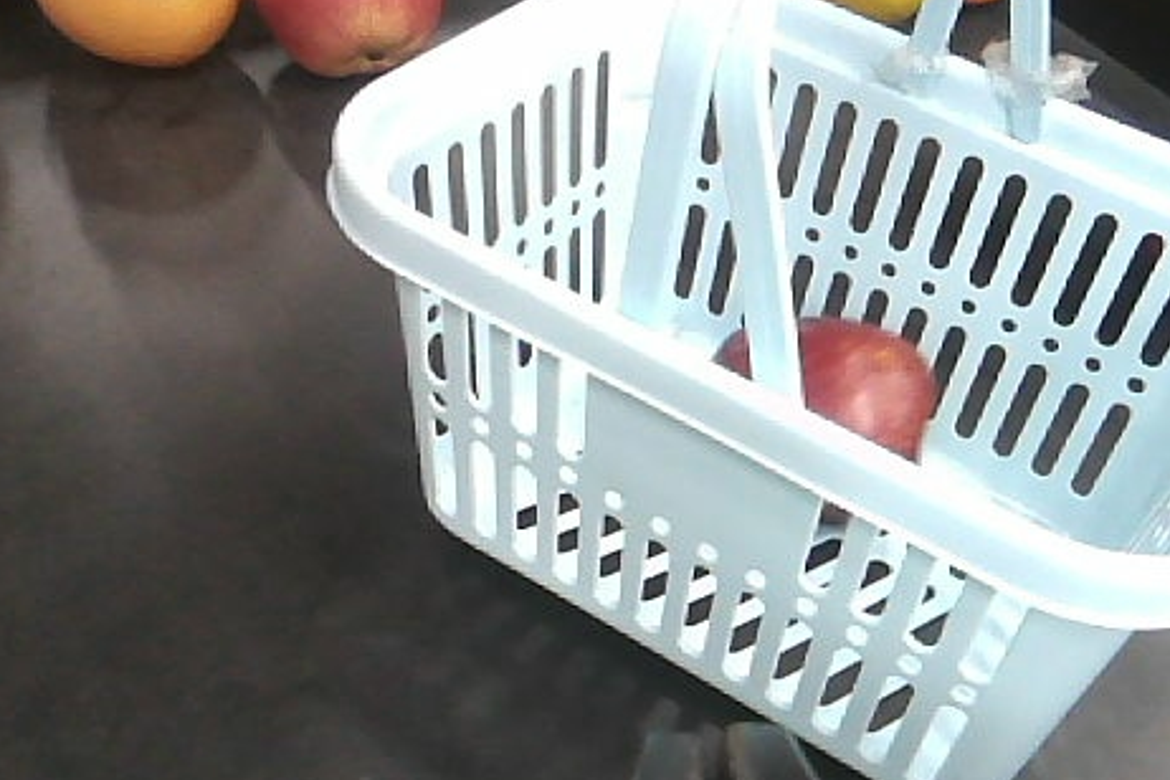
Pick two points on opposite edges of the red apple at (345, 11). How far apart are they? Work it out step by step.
True span ~ 8.5 cm
Opposite edges: (259, 11), (441, 11)
Span in pixels = 441 - 259 = 182 px
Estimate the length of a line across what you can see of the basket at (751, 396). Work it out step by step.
True span ~ 22.9 cm
Opposite edges: (559, 592), (1050, 91)
Span in pixels = sqrt((1050 - 559)**2 + (592 - 91)**2) = 701 px
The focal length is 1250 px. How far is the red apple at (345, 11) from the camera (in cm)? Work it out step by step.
Depth = focal length * true span / span in pixels = 1250 * 8.5 / 182 = 58.4 cm
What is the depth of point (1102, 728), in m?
0.433
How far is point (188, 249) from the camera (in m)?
0.535
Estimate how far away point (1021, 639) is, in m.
0.315
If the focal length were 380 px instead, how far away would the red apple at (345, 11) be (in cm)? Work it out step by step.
Depth = focal length * true span / span in pixels = 380 * 8.5 / 182 = 17.7 cm
